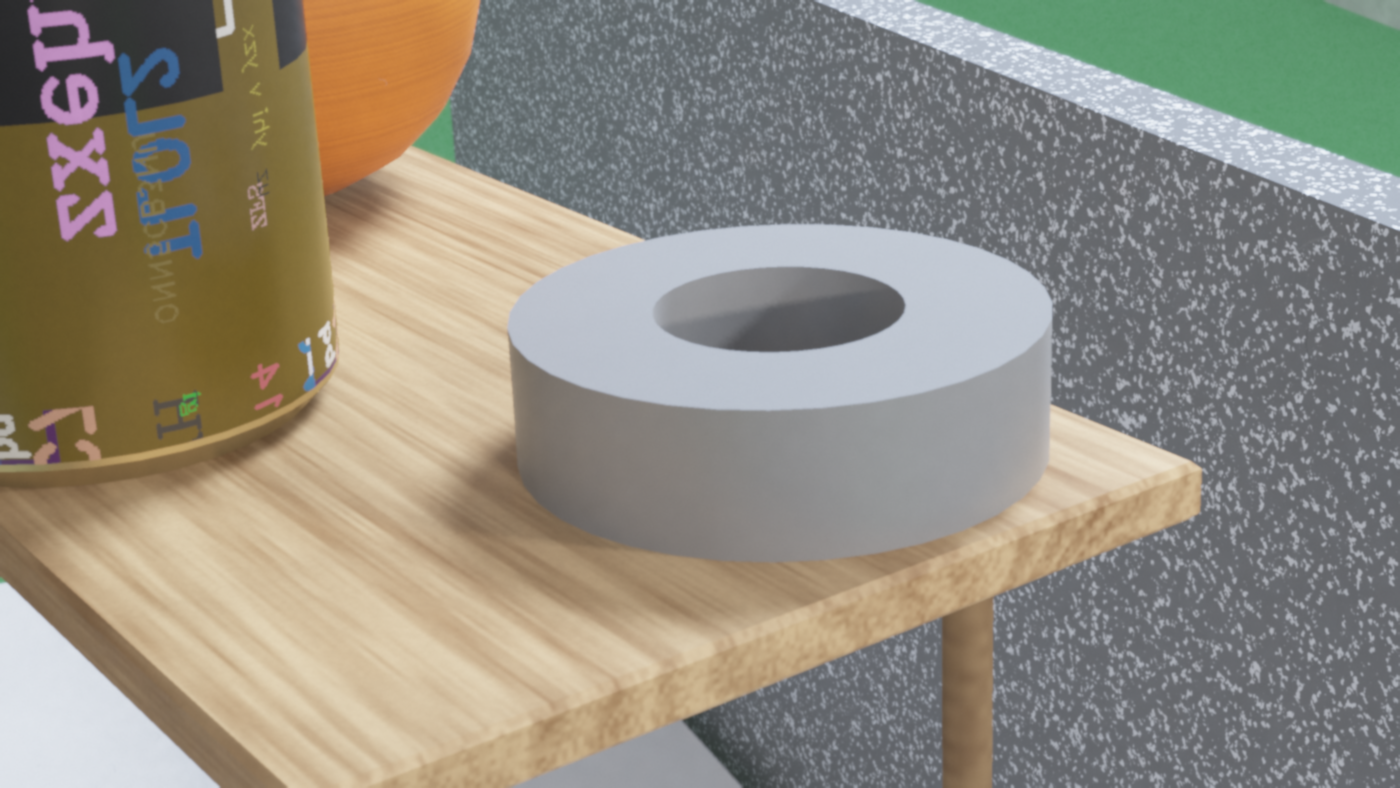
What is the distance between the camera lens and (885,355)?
275mm

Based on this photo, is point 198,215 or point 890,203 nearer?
point 198,215

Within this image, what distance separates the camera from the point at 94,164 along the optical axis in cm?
27.8

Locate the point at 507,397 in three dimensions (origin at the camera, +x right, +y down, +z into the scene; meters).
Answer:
(-0.027, 0.000, 0.319)

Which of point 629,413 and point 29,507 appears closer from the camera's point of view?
point 629,413

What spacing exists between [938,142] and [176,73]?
276mm

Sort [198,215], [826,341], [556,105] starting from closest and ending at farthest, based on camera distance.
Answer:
[198,215]
[826,341]
[556,105]

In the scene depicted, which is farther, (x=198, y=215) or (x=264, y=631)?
(x=198, y=215)

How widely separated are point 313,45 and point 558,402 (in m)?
0.118

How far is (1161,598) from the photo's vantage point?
18.86 inches

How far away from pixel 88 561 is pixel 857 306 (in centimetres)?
10.3

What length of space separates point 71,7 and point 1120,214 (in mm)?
251

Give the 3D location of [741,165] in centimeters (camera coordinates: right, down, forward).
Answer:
(1.1, -6.3, 63.4)

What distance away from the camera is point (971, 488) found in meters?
0.272

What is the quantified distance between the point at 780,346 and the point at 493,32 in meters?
0.519

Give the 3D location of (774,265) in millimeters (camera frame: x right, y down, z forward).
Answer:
(10, -17, 307)

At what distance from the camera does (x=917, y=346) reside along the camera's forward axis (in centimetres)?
27.7

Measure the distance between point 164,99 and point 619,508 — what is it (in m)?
0.075

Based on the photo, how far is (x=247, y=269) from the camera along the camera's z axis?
0.968ft

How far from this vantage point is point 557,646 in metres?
0.251

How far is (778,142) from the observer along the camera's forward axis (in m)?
0.609

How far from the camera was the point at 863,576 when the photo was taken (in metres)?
0.263

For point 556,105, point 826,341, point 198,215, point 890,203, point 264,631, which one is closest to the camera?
point 264,631
